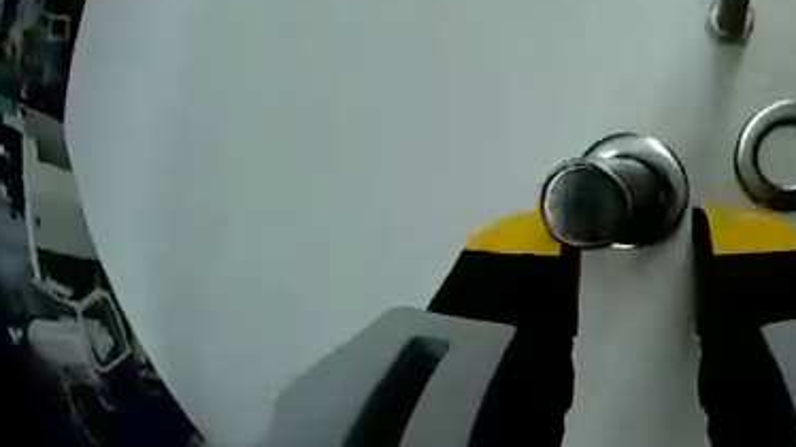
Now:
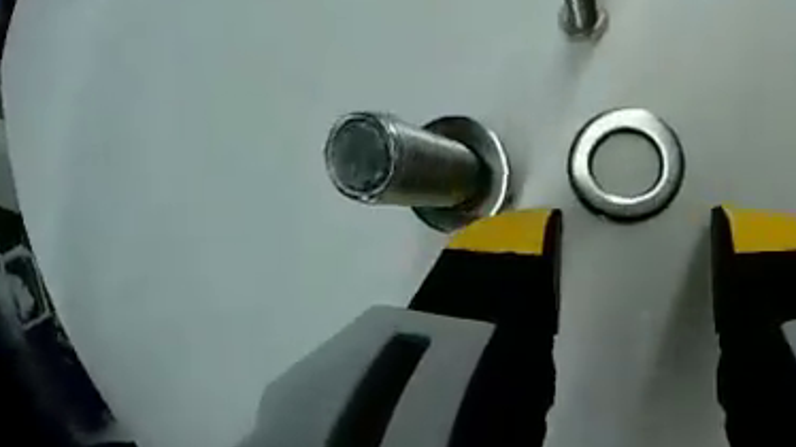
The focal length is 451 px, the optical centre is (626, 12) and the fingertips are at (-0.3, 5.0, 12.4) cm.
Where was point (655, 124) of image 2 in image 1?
out of view
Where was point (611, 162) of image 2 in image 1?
[774, 154]
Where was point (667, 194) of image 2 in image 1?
out of view
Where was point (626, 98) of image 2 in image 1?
[783, 92]
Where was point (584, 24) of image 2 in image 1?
[738, 28]
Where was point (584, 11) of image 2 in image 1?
[739, 15]
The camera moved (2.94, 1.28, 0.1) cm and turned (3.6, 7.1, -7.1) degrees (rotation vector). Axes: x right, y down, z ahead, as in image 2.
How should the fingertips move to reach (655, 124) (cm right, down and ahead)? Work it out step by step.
Same point in image 1: out of view, so can't triangulate
Depth by eye ≈ 14.0 cm
Right of the camera = (x - centre x) · depth / focal length = (655 - 626) · 14.0 / 451 = 0.9 cm
Down from the camera = (y - centre y) · depth / focal length = (124 - 12) · 14.0 / 451 = 3.5 cm
Offset = (right, down, depth) - fingertips = (0.9, 3.5, 14.0) - (-0.3, 5.0, 12.4) = (1.2, -1.5, 1.6) cm
Would closing now pinch that exact spot? no
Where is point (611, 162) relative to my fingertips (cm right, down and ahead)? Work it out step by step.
Same point in image 1: (774, 154)
Lens distortion: too large to triangulate
Depth by eye ≈ 13.6 cm
Right of the camera ≈ -0.5 cm
Down from the camera ≈ 4.7 cm
Offset = (right, down, depth) - fingertips = (-0.5, 4.7, 13.6) - (-0.3, 5.0, 12.4) = (-0.2, -0.3, 1.2) cm
Would closing now pinch that exact spot? maybe
